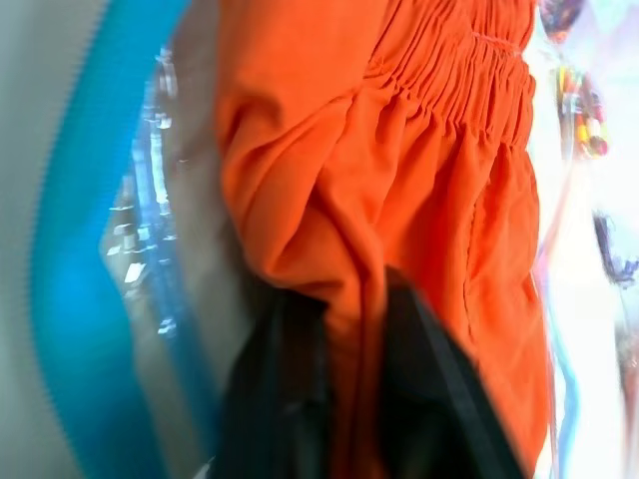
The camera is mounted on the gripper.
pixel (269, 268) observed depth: 0.069 meters
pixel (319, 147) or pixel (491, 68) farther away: Pixel (491, 68)
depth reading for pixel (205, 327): 0.079 meters
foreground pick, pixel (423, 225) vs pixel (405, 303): Pixel (405, 303)
